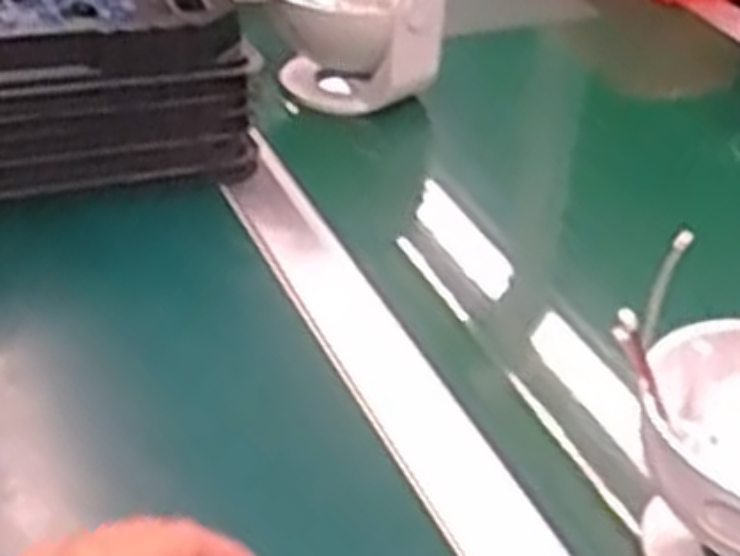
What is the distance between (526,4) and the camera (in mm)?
1178

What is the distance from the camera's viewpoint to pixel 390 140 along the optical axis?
93.9 centimetres

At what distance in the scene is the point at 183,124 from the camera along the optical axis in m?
0.78

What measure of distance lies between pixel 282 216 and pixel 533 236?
0.90 m

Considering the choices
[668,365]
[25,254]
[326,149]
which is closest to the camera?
[668,365]

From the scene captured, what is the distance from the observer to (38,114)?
2.414 ft

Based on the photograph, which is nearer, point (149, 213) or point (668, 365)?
point (668, 365)

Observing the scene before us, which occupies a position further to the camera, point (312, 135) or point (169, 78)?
point (312, 135)

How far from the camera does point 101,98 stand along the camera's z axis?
74.9 centimetres

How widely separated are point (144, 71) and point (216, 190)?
0.08 meters

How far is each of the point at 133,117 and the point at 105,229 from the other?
6.5 cm

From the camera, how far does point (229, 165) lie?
0.80 meters

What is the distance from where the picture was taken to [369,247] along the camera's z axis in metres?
0.95

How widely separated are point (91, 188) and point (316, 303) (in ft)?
0.51

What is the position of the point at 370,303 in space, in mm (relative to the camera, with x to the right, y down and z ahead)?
(0, 15, 773)

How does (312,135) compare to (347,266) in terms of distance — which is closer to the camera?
(347,266)

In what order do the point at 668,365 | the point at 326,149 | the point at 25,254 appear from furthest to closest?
the point at 326,149
the point at 25,254
the point at 668,365

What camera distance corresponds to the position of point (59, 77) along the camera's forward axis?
73.0 centimetres

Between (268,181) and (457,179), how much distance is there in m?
0.81

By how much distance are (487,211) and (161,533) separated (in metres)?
1.28

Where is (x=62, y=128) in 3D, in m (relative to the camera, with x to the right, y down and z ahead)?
(-0.172, -0.084, 0.747)

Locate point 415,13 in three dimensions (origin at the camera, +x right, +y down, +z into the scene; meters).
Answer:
(0.029, -0.170, 0.868)

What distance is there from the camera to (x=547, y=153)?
1.61 meters
